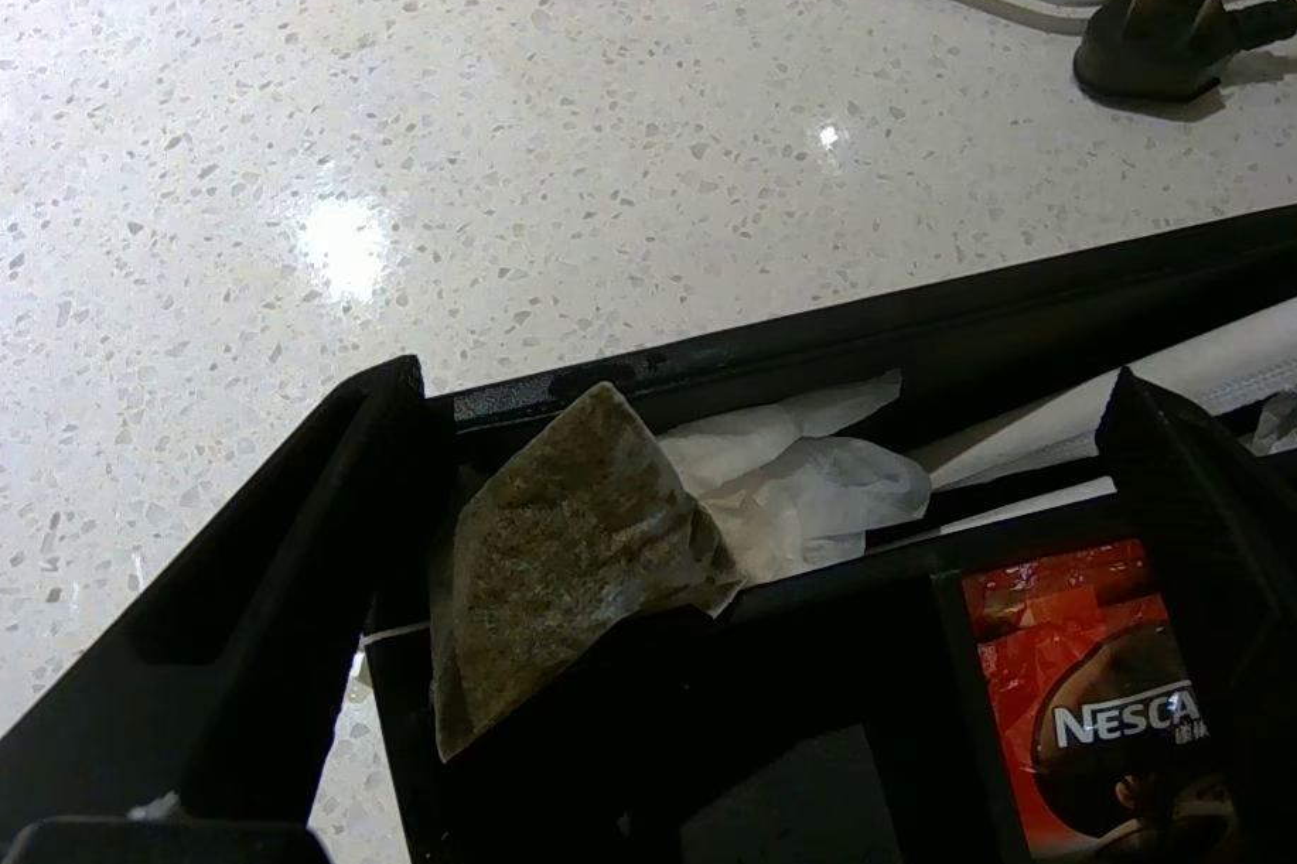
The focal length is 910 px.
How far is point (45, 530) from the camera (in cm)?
20.9
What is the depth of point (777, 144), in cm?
25.1
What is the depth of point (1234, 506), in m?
0.096
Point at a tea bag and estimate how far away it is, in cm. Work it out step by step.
Position in the image: (586, 543)
Edges: (433, 621), (682, 484)
Span in the image = sqrt((682 - 433)**2 + (621 - 484)**2) = 284 px
True span ~ 3.6 cm
Depth = focal length * true span / span in the image = 910 * 3.6 / 284 = 11.5 cm
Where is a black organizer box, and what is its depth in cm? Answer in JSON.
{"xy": [184, 720], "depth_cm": 6.8}
